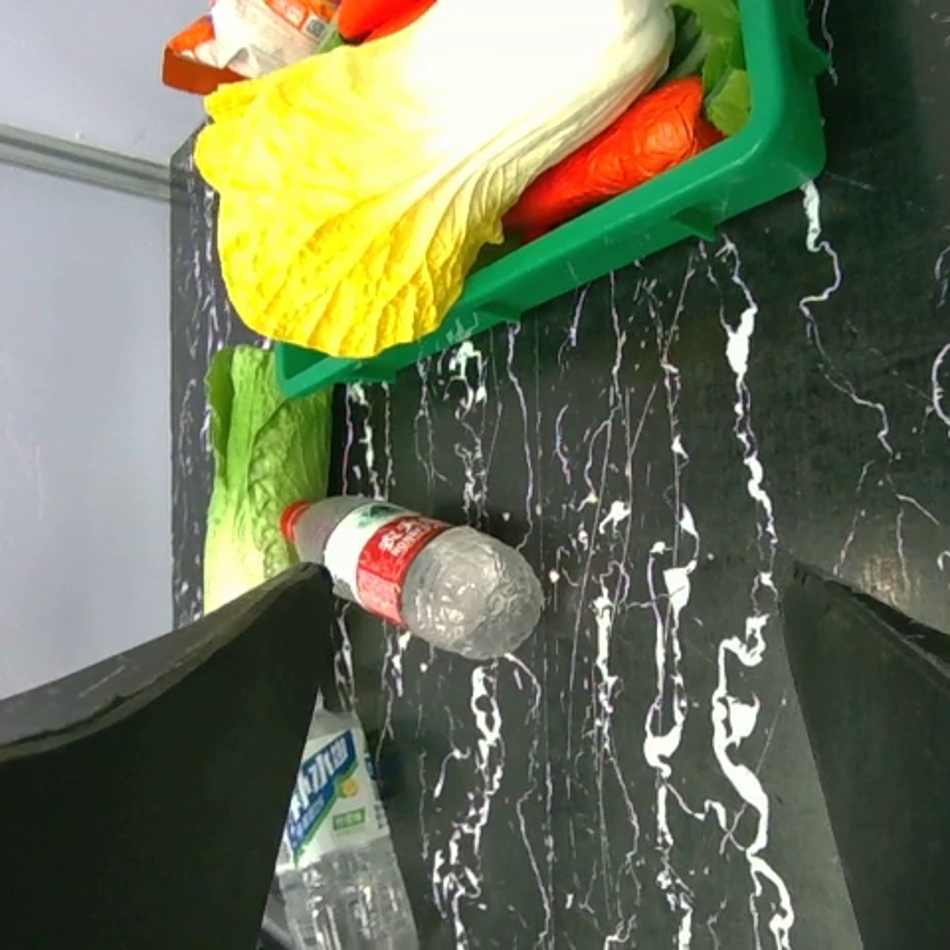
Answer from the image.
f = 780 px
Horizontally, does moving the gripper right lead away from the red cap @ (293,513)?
Yes
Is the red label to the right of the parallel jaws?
No
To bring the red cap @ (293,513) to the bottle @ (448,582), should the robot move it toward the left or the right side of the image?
Right
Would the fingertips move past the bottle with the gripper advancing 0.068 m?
No
